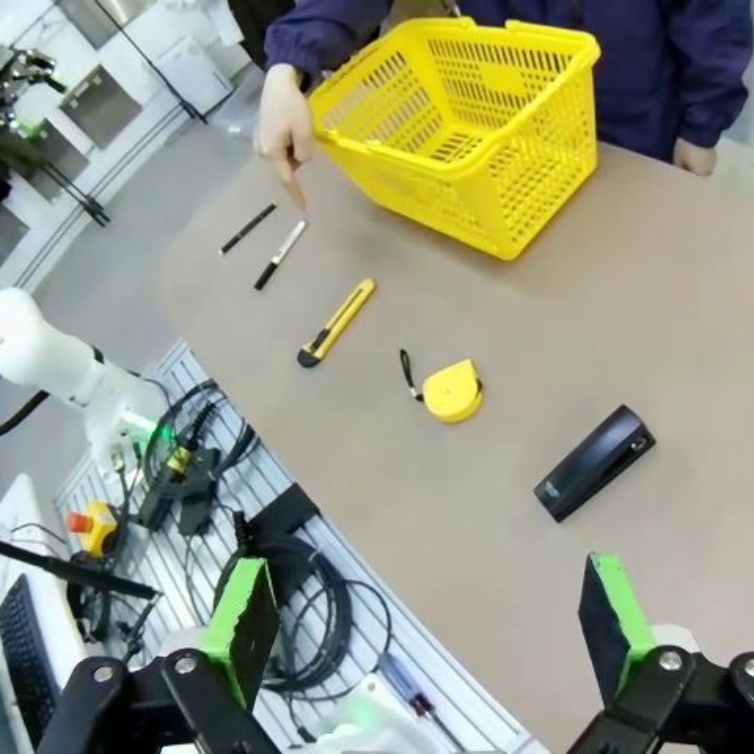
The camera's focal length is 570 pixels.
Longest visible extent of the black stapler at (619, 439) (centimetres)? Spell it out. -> eleven centimetres
